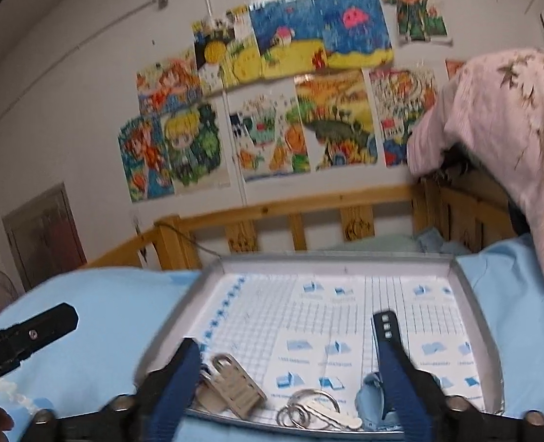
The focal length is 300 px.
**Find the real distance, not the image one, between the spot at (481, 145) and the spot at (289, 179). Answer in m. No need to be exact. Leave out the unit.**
0.77

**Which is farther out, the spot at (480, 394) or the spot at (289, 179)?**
spot at (289, 179)

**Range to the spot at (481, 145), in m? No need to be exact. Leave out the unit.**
0.42

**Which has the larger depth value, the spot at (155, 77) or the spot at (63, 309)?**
spot at (155, 77)

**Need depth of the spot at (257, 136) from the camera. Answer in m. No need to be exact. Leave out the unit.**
1.12

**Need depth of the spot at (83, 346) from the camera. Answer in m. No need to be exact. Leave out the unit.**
0.31

